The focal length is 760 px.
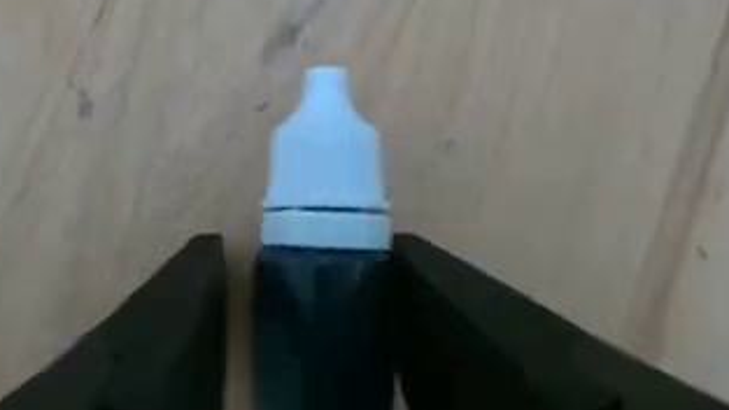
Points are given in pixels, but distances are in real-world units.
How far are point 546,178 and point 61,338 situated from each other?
0.230 ft

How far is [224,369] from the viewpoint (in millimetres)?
101

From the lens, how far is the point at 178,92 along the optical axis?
102 millimetres

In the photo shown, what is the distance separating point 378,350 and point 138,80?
0.05 m

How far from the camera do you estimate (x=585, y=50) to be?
10.8 cm

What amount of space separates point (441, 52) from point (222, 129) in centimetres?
3.2

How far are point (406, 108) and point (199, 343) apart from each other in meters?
0.05

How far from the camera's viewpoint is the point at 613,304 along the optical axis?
0.360ft

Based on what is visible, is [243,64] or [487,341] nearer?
[487,341]

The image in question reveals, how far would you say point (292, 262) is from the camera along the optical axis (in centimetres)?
9.1

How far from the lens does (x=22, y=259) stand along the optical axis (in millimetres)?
100

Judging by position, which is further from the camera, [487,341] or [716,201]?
[716,201]

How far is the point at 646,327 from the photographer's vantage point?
11.0 centimetres

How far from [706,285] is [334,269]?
0.172 ft

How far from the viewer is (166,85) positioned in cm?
10.2

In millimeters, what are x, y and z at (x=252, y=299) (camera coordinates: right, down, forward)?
(-14, 12, 96)

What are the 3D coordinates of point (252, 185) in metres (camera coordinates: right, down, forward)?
(-0.016, -0.003, 0.104)

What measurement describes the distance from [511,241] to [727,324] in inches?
1.19

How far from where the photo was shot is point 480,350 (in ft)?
0.26

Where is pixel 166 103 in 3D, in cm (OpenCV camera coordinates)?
(-2.8, -1.4, 10.2)
